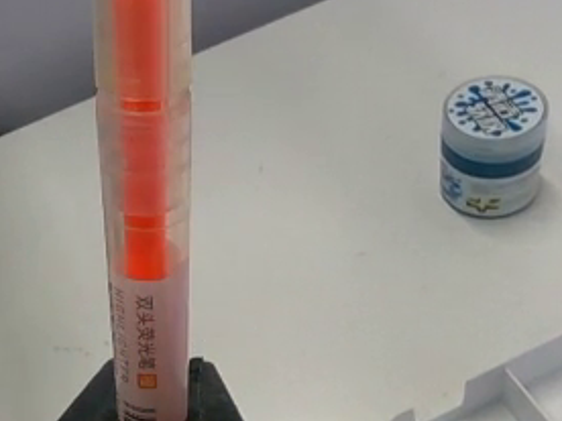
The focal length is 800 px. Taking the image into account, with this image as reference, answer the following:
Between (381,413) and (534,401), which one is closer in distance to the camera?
(534,401)

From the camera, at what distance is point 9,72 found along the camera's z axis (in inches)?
28.86

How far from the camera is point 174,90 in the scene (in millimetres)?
83

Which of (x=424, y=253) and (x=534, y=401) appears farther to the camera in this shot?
(x=424, y=253)

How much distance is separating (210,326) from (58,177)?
215 mm

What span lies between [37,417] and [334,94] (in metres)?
0.350

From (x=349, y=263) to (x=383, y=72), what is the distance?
0.667ft

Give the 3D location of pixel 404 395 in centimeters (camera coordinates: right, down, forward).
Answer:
(7.1, 10.9, 47.2)

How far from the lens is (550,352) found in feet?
1.485

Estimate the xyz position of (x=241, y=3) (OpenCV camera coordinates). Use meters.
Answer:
(-0.040, -0.201, 0.797)

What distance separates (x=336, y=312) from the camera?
52.0 cm

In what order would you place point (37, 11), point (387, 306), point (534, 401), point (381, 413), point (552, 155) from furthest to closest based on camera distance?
point (37, 11) → point (552, 155) → point (387, 306) → point (381, 413) → point (534, 401)

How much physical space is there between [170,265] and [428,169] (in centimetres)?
51.7

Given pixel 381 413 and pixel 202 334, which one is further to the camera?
pixel 202 334

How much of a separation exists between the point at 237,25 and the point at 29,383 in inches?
17.24

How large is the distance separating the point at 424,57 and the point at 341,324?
272 millimetres

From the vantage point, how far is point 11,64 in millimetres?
728

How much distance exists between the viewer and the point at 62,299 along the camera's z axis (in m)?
0.561

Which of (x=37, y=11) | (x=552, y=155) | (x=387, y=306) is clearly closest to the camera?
(x=387, y=306)

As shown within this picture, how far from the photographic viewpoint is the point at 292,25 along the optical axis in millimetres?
749

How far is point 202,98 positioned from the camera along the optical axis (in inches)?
27.37

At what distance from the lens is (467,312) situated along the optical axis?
0.507 metres

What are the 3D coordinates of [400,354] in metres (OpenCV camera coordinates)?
(0.072, 0.088, 0.492)
